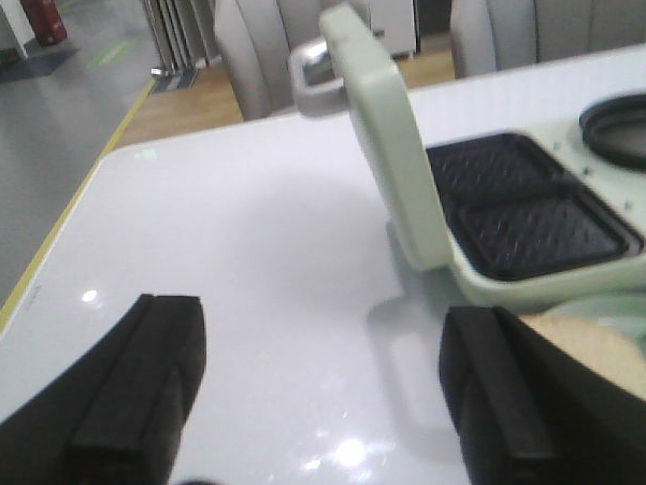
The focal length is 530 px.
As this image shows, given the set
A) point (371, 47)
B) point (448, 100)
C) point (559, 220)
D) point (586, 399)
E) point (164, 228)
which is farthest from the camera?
point (448, 100)

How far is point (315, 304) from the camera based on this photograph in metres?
0.511

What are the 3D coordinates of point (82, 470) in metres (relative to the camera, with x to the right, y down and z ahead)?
(-0.032, 0.030, 0.072)

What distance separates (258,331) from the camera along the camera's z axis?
49.7 centimetres

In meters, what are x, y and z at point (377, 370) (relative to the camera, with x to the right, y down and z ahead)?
(0.045, 0.103, 0.435)

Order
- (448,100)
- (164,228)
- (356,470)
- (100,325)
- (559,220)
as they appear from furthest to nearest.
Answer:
(448,100) → (164,228) → (100,325) → (559,220) → (356,470)

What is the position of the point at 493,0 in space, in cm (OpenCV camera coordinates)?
(42.0, -59.4, 127.2)

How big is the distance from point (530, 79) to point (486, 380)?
0.869 metres

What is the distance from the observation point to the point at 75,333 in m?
0.541

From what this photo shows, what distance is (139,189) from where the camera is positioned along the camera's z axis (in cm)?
77.3

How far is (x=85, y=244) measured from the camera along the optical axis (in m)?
0.676

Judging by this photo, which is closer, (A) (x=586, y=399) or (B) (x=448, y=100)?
(A) (x=586, y=399)

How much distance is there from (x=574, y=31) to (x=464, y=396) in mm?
1447

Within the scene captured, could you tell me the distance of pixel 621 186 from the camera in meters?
0.473

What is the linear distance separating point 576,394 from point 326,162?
674mm

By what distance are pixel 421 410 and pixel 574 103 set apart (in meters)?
0.550

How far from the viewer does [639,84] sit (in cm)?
76.4

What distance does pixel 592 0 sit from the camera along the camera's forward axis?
124.8 centimetres

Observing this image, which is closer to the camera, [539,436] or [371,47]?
[539,436]

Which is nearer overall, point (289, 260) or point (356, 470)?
point (356, 470)

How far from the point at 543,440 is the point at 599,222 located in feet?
1.372

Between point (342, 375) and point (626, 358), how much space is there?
212 mm

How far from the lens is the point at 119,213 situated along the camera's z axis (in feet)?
2.387
